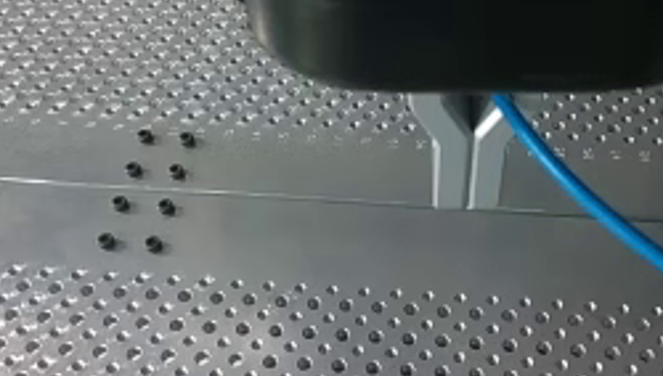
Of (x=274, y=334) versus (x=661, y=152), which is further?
(x=661, y=152)

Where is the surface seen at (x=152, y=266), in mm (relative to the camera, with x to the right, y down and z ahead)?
(-114, 50, 530)

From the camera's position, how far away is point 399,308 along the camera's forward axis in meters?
0.50

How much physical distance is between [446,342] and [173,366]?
16.1 centimetres

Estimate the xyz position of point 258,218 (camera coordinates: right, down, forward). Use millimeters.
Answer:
(-49, 20, 548)

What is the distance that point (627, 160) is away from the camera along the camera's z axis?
1.839ft

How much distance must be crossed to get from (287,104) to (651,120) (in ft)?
0.90

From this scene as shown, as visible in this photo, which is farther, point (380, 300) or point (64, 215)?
point (64, 215)

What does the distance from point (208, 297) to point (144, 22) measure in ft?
0.90

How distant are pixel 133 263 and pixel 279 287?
3.79 inches

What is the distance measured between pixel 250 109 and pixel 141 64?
0.337ft

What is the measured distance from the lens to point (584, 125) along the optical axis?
1.914 ft

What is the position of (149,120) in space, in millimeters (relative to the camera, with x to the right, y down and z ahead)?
(-133, -50, 609)

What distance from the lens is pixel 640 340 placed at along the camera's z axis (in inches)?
18.65

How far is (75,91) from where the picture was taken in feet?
2.08

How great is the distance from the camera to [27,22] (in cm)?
68.5

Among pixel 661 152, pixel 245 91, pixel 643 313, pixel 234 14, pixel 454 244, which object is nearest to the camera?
pixel 643 313

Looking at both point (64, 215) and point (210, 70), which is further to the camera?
point (210, 70)

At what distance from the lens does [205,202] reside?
1.834 feet

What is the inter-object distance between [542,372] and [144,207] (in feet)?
0.92

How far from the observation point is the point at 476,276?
50.9 centimetres

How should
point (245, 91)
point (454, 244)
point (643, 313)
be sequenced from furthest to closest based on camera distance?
1. point (245, 91)
2. point (454, 244)
3. point (643, 313)

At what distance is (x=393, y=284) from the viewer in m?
0.51
